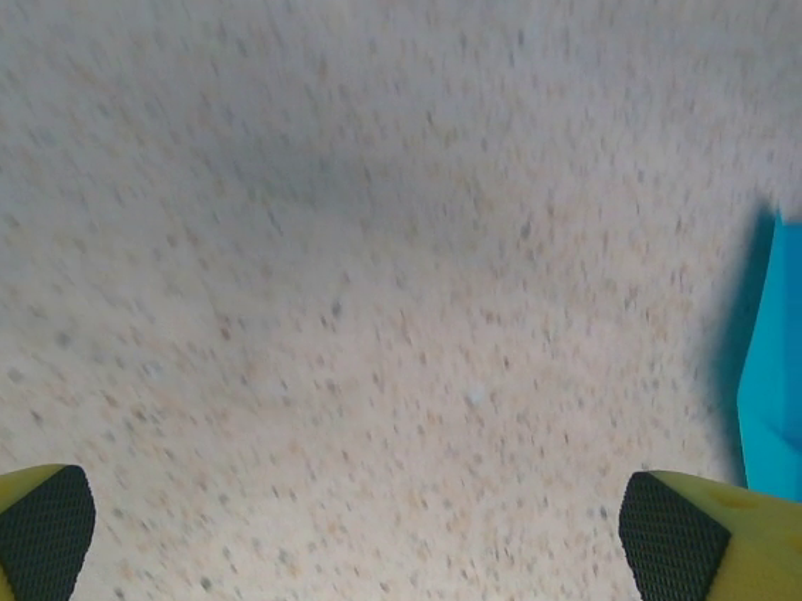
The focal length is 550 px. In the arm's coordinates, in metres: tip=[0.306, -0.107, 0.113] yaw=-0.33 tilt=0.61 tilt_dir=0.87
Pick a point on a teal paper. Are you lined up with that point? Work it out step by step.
Teal paper: pixel (771, 374)
Where the gripper would land, going straight down: (282, 414)
Gap right in the picture ≈ 0.212 m
Gap up in the picture ≈ 0.013 m
Picture right, in the arm's axes = (cos(yaw), sin(yaw)) = (cos(-0.33), sin(-0.33)) = (0.946, -0.324)
Picture up, in the arm's axes = (-sin(yaw), cos(yaw)) = (0.324, 0.946)
Move = gap right × picture right + gap up × picture up = 0.212 × (0.946, -0.324) + 0.013 × (0.324, 0.946) = (0.205, -0.056) m
Goal = tip + move = (0.306, -0.107) + (0.205, -0.056) = (0.511, -0.163) m
Length of the move = √(0.205² + (-0.056)²) = 0.213 m
Lined up (within 0.02 m)? 0.213 ≥ 0.02, so no
